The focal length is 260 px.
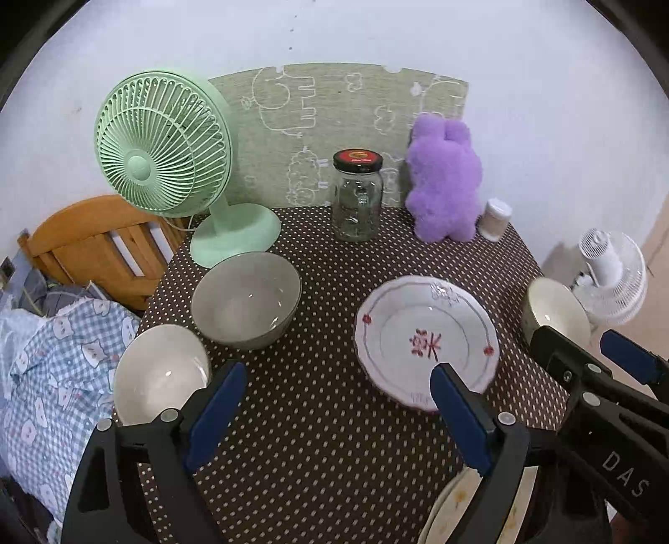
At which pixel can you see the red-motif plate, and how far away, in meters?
(427, 339), 0.294 meters

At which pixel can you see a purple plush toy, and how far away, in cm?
(443, 184), 35.5 cm

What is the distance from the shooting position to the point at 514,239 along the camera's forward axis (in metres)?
0.44

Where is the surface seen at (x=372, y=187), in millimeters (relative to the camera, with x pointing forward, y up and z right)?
(334, 144, 50)

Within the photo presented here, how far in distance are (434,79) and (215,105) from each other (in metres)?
0.35

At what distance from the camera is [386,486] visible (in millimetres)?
193

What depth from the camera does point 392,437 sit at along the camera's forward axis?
22.7cm

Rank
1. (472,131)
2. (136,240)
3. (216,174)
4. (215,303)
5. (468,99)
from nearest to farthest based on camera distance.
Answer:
(216,174), (215,303), (468,99), (472,131), (136,240)

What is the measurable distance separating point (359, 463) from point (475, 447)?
0.623ft

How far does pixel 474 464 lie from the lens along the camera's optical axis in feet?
0.20

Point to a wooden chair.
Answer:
(96,243)

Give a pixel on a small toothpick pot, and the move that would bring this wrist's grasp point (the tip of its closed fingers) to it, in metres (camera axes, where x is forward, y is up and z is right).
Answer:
[496,220], offset (0.265, 0.165, 0.293)

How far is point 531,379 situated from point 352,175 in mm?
368

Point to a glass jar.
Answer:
[358, 197]

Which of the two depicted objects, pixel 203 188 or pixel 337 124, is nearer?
pixel 203 188

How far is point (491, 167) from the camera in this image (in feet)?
1.36

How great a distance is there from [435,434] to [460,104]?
0.50 meters

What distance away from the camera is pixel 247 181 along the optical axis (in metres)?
0.45

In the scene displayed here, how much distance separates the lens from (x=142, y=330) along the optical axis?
301 millimetres

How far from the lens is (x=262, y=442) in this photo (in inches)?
8.77

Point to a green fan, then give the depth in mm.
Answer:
[167, 147], 187 mm

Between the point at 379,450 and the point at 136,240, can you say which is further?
the point at 136,240

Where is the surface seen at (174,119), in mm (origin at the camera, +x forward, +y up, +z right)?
(169, 164, -156)
